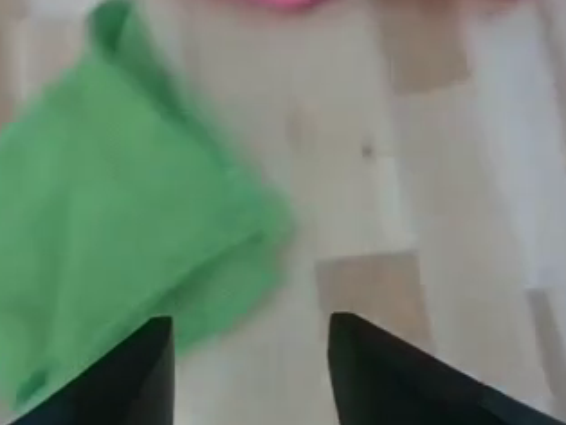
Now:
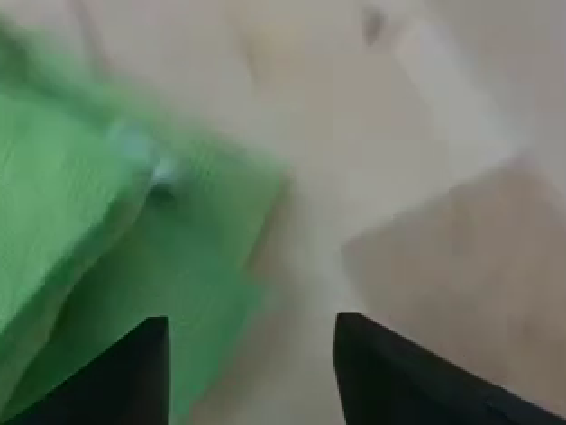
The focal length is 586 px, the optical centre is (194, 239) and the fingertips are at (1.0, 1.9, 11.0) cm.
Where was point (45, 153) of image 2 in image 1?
[183, 167]
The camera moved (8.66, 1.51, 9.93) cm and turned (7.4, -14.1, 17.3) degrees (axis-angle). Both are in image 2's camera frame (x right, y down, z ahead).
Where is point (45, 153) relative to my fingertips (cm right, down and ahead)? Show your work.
In image 1: (183, 167)
Lens distortion: small
Corrected for the turn = (183, 167) rotated by (-7.4, 14.1, -17.3) degrees = (317, 226)
Disparity in x = 317 - 45 = 272 px
Pixels from centre = 317 - 194 = 123 px
Depth = (focal length * move right - pixels from centre * move ahead) / disparity = (586 * 8.66 - 123 * 9.93) / 272 = (5074.76 - 1221.39) / 272 = 3853.37 / 272 = 14.2 cm
Right of the camera = (x - centre x) * depth / focal length = (45 - 194) * 14.2 / 586 = -3.6 cm
Down from the camera = (y - centre y) * depth / focal length = (153 - 239) * 14.2 / 586 = -2.1 cm
From the fingertips = (right, down, depth) - fingertips = (-3.6, -2.1, 14.2) - (1.0, 1.9, 11.0) = (-4.6, -4.0, 3.2) cm
Between the fingers? no
